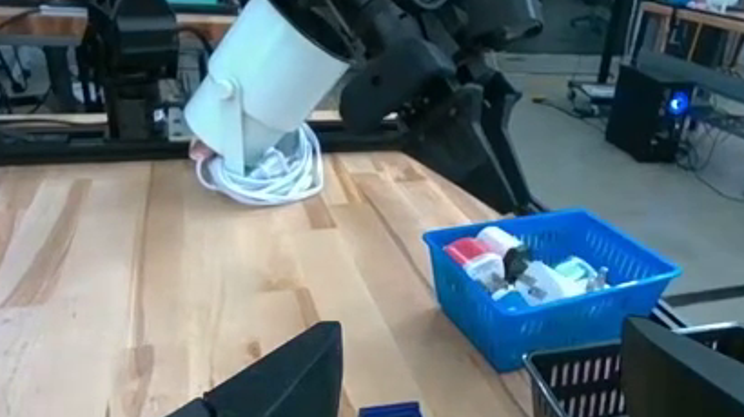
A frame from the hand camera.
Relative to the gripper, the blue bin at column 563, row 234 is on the right.
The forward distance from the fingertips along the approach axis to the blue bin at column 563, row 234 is 36.7 cm.
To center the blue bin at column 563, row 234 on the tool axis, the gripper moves 9.1 cm right and 10.0 cm down.
